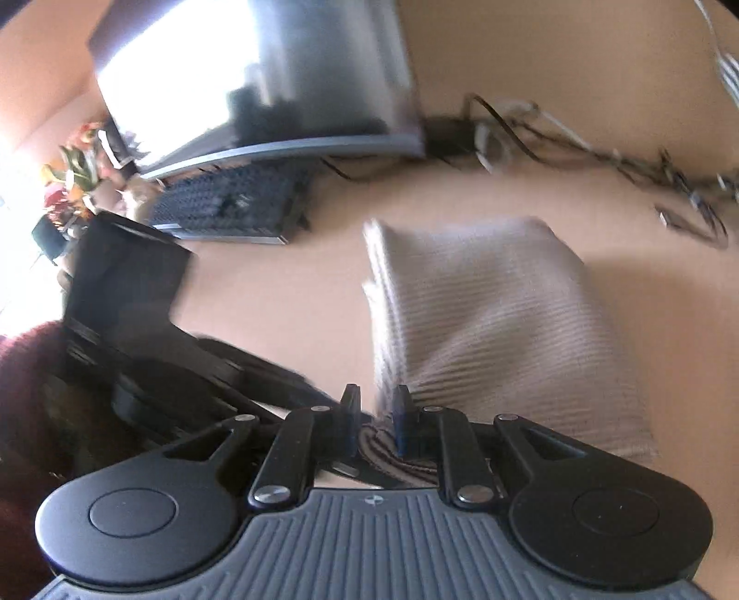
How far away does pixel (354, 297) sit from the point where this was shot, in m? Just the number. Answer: 0.308
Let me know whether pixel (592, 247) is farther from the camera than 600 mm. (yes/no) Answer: no
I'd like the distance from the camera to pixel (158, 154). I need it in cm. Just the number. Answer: 51.8
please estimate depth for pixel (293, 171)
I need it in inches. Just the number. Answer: 17.3
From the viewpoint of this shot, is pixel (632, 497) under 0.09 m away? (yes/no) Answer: yes
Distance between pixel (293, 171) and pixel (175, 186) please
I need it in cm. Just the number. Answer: 34.0
